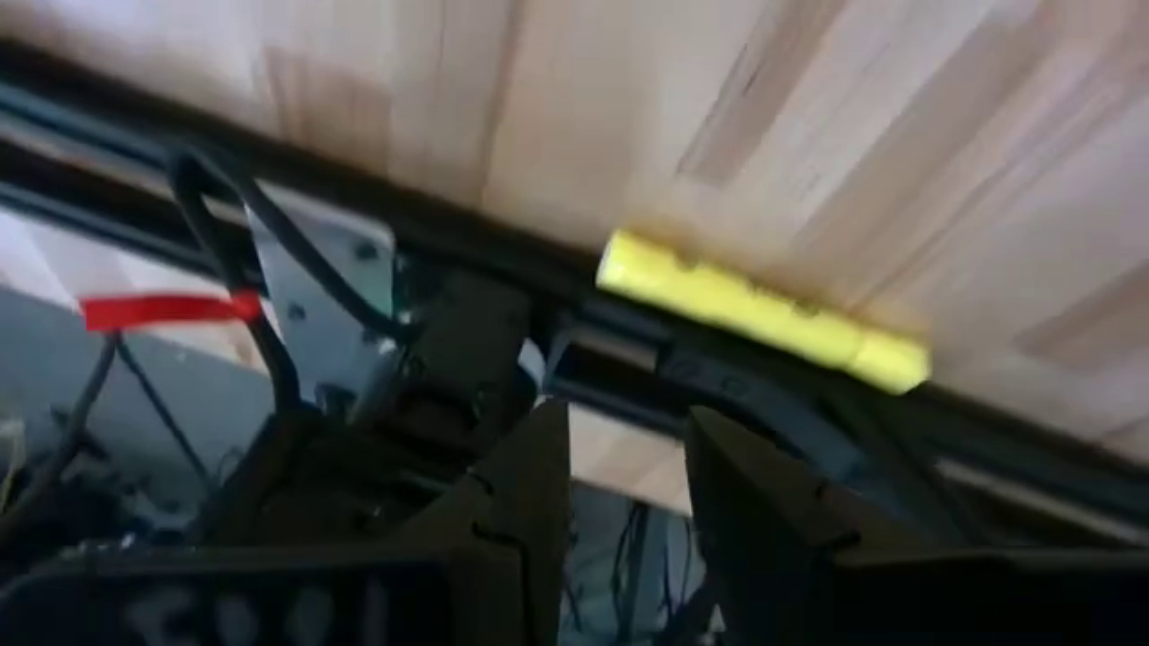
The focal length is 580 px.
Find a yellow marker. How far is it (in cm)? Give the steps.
Pixel: (763, 309)
Edge pixels: (602, 255), (930, 372)
Apparent size = sqrt((930 - 602)**2 + (372 - 255)**2) = 348 px
Physical size ~ 12.1 cm
Depth = focal length * physical size / apparent size = 580 * 12.1 / 348 = 20.2 cm
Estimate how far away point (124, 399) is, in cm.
290.1
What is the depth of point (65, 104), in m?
0.182
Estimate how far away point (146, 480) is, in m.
3.611
